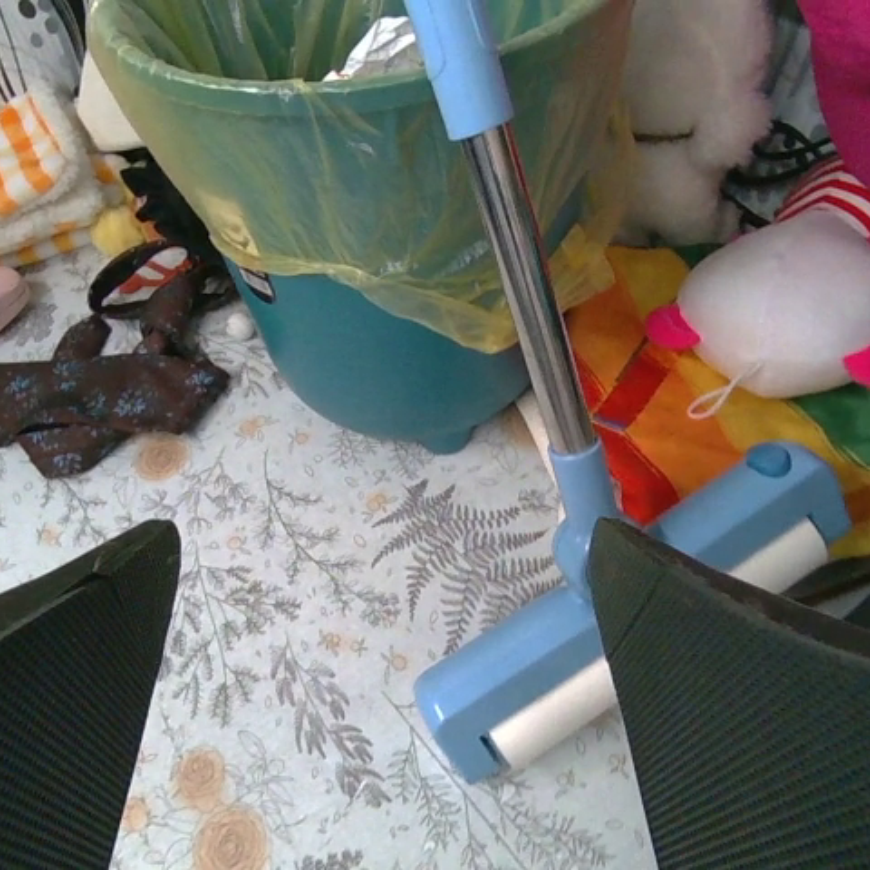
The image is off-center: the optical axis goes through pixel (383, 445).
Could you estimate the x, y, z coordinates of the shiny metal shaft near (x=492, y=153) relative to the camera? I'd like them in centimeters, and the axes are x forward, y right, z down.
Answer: (23.9, 3.7, -9.9)
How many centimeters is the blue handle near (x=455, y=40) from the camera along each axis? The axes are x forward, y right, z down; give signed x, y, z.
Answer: (22.2, 2.3, -12.8)
